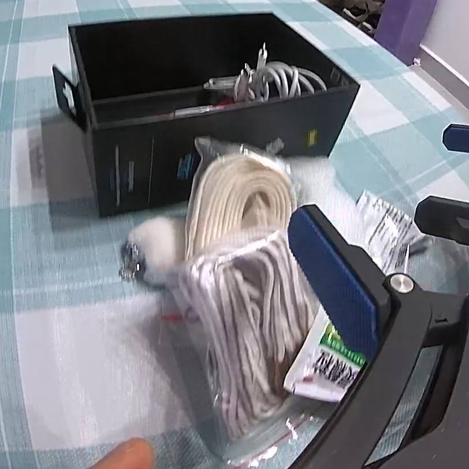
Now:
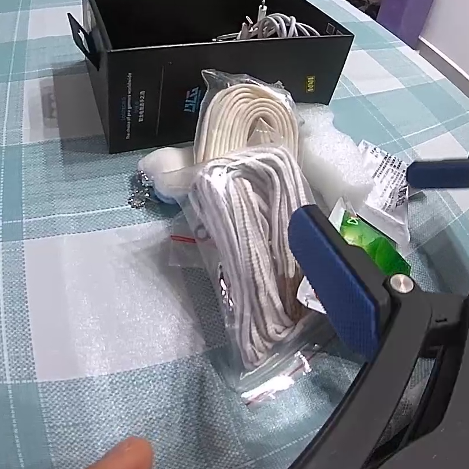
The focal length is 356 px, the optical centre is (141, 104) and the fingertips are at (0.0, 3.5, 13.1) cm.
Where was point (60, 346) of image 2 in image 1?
[53, 419]
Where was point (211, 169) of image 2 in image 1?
[201, 265]
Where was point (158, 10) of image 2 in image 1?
[151, 54]
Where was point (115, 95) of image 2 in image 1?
[102, 166]
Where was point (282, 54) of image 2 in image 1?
[282, 112]
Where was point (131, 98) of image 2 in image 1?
[120, 169]
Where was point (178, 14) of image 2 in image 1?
[171, 57]
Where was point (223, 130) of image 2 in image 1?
[216, 210]
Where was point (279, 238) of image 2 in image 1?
[270, 323]
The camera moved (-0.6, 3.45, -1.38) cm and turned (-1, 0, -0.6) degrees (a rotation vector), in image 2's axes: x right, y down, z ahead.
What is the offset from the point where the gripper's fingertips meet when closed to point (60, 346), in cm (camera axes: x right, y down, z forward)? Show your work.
Same point in image 1: (53, 419)
Lens distortion: too large to triangulate
Depth: about 12.6 cm
Right of the camera: about -3.6 cm
Down from the camera: about 10.5 cm
Offset = (right, down, depth) - fingertips = (-3.6, 10.5, 12.6) - (0.0, 3.5, 13.1) = (-3.6, 7.0, -0.5) cm
If I closed now, would that point be between the fingertips? no
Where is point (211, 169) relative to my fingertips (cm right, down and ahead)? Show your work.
Same point in image 1: (201, 265)
Lens distortion: too large to triangulate
Depth: about 14.3 cm
Right of the camera = (x - centre x) * depth / focal length = (211 - 141) * 14.3 / 356 = 2.8 cm
Down from the camera = (y - centre y) * depth / focal length = (169 - 104) * 14.3 / 356 = 2.6 cm
Offset = (right, down, depth) - fingertips = (2.8, 2.6, 14.3) - (0.0, 3.5, 13.1) = (2.8, -0.9, 1.2) cm
If I closed now, would that point be between the fingertips? maybe
